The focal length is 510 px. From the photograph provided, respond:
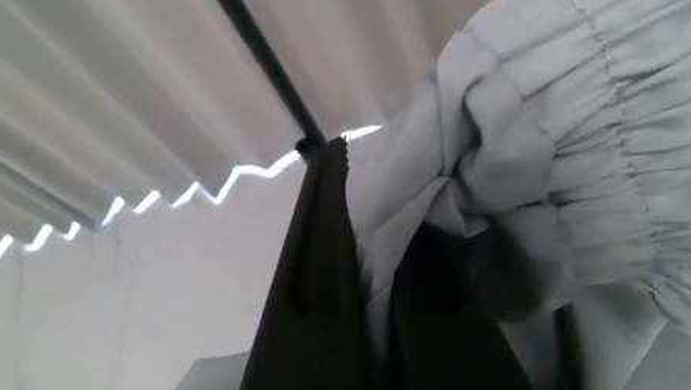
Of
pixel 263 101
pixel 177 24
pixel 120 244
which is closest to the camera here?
pixel 177 24

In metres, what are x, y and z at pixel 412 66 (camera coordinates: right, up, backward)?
(0.178, 0.352, -1.370)

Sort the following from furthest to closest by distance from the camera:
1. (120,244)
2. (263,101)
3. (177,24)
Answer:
(120,244) > (263,101) > (177,24)

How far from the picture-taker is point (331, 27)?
1.229 metres

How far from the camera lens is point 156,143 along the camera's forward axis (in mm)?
1474

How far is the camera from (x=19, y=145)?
1.405 meters

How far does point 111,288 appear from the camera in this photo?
1586mm

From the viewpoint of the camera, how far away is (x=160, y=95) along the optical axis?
1.324m

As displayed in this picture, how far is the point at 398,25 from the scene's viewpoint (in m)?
1.249

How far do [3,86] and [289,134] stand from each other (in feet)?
2.527

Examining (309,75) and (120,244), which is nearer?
(309,75)

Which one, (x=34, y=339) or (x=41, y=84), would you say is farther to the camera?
(x=34, y=339)

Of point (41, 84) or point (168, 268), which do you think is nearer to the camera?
point (41, 84)

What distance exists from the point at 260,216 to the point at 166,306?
1.253ft

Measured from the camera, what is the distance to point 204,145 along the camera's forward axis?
1.516 metres

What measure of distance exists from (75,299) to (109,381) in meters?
0.351

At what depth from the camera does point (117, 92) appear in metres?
1.293

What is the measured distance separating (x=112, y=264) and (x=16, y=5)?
881 mm

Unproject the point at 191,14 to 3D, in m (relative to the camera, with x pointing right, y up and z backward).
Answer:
(-0.361, 0.423, -1.136)

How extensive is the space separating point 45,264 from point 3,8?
3.352 feet

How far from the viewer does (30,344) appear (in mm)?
1589

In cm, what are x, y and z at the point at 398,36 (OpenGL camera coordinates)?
(13.2, 40.6, -127.9)

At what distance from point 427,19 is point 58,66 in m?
0.932
